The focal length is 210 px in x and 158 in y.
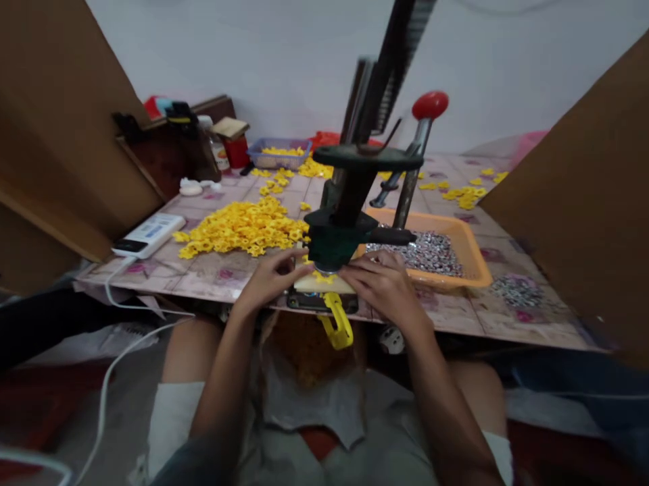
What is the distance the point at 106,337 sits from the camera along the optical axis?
0.723m

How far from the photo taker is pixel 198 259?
0.397 metres

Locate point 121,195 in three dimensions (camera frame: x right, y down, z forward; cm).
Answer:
(-41.1, -12.8, 37.7)

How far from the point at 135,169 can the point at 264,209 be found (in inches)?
11.86

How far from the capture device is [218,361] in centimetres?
28.5

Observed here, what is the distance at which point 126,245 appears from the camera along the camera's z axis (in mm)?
365

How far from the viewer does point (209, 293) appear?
34.7cm

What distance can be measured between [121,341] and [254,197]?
95.3cm

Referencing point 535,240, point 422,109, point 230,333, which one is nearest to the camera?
point 422,109

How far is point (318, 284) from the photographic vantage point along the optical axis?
34.1cm

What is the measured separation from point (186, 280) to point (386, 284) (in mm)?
339

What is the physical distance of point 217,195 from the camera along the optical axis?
577 millimetres

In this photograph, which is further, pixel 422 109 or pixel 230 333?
pixel 230 333

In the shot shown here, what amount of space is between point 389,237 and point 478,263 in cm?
21.7

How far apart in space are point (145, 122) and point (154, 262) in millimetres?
417

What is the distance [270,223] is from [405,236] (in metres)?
0.277

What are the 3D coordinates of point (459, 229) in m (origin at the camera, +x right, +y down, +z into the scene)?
(0.266, -0.036, 0.461)

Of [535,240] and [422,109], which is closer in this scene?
[422,109]

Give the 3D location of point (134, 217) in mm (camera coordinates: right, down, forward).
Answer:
(-433, -77, 431)

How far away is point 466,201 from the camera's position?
2.161 ft

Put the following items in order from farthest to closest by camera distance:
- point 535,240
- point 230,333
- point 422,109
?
point 535,240, point 230,333, point 422,109

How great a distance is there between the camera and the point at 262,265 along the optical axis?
320 millimetres
